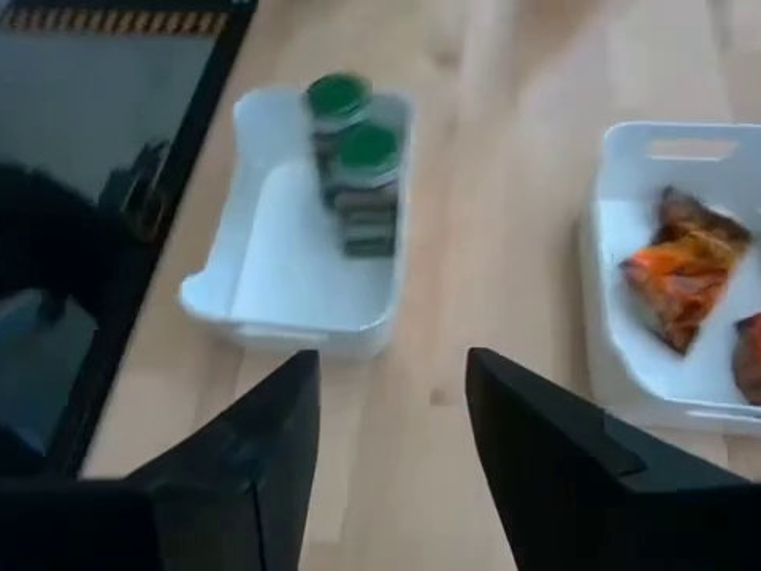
Question: Quick sanity check: is the orange-brown sachets near (688, 276) closer than 10cm to the end effector tips? Write 1 for yes and 0 for no.
Answer: 0

